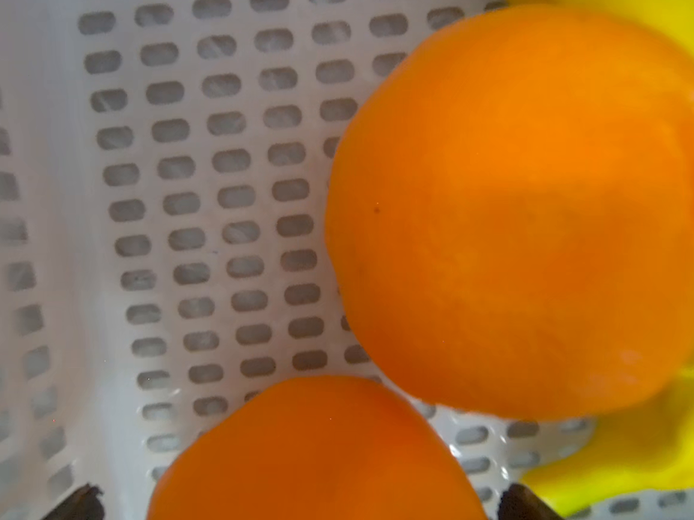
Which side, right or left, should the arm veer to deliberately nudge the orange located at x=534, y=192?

Right

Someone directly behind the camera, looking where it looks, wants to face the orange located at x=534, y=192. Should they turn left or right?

Right

